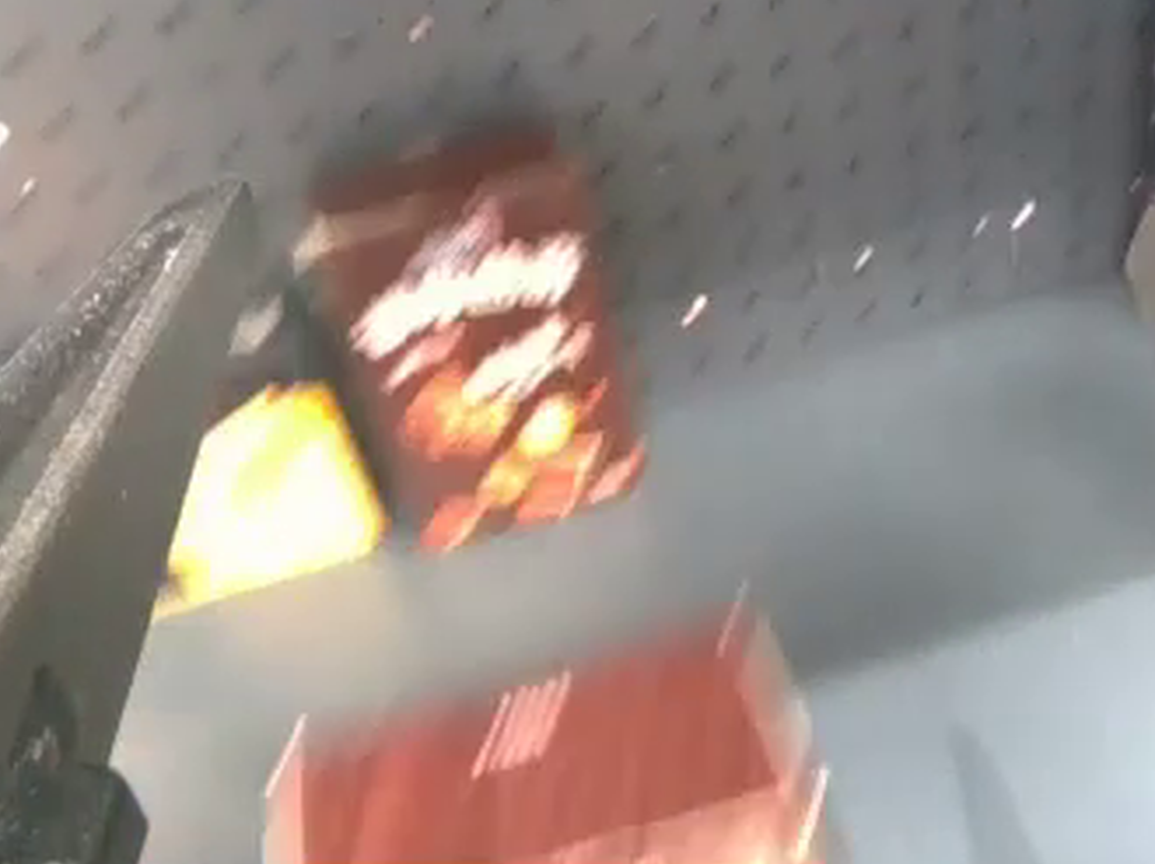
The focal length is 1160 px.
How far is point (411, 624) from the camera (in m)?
0.41
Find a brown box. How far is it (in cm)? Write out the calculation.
Pixel: (449, 239)
Edge pixels: (354, 380), (603, 297)
Size in the image = sqrt((603 - 354)^2 + (380 - 297)^2) = 262 px
True size: about 8.7 cm
Distance = focal length * true size / size in the image = 1160 * 8.7 / 262 = 38.5 cm
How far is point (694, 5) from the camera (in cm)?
39.2
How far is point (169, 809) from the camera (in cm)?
35.6
